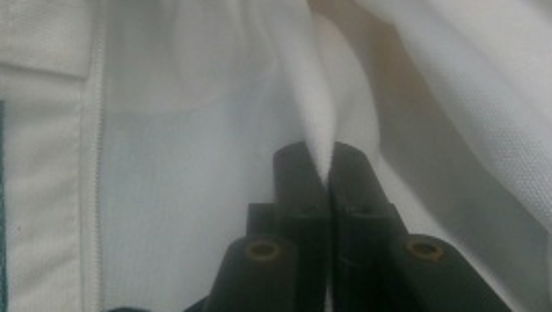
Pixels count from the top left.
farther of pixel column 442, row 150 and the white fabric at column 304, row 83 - Pixel column 442, row 150.
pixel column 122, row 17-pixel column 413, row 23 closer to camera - Pixel column 413, row 23.
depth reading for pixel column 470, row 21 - 0.133 meters.
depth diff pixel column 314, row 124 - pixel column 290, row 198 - 0.022 meters.
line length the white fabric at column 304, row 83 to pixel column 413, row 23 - 0.043 meters.
